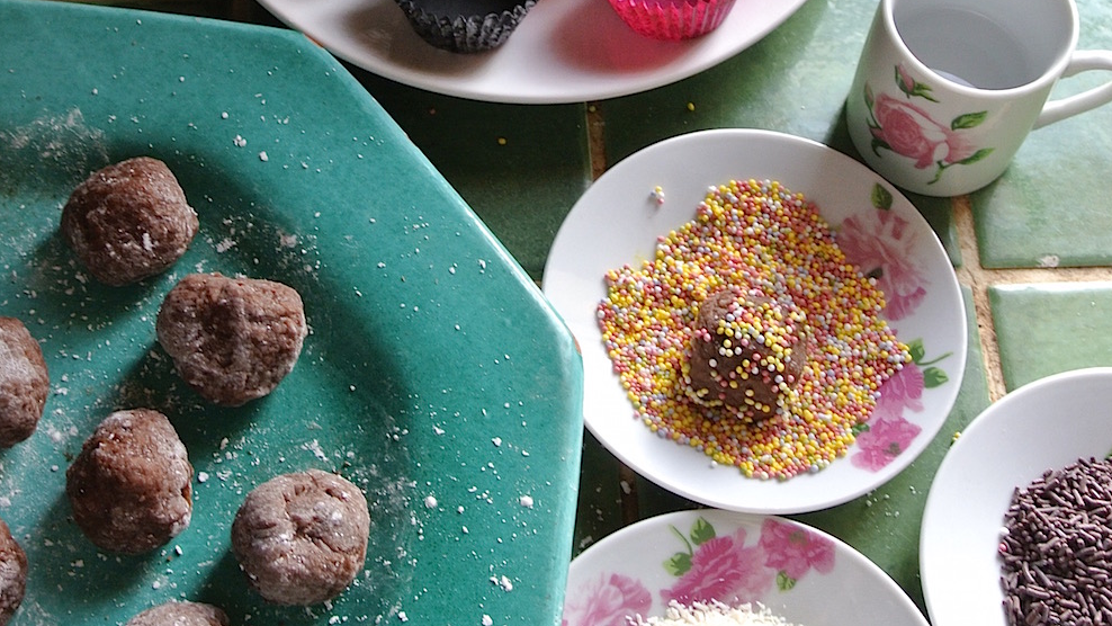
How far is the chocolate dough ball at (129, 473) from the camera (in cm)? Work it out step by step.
Edges: (130, 409), (130, 554)
Physical size ≈ 3.6 cm
Size in the image = 554 - 409 = 145 px
Focal length ≈ 1840 px
Distance = focal length · physical size / size in the image = 1840 · 3.6 / 145 = 45.7 cm
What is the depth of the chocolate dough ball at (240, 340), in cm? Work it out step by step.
Edges: (157, 333), (307, 333)
Physical size ≈ 3.8 cm
Size in the image = 307 - 157 = 150 px
Distance = focal length · physical size / size in the image = 1840 · 3.8 / 150 = 46.6 cm
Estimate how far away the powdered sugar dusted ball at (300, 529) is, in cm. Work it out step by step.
Edges: (231, 534), (369, 534)
Physical size ≈ 3.4 cm
Size in the image = 369 - 231 = 138 px
Distance = focal length · physical size / size in the image = 1840 · 3.4 / 138 = 45.3 cm
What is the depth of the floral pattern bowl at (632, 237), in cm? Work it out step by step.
Edges: (543, 290), (959, 290)
Physical size ≈ 11.5 cm
Size in the image = 959 - 543 = 416 px
Distance = focal length · physical size / size in the image = 1840 · 11.5 / 416 = 50.9 cm
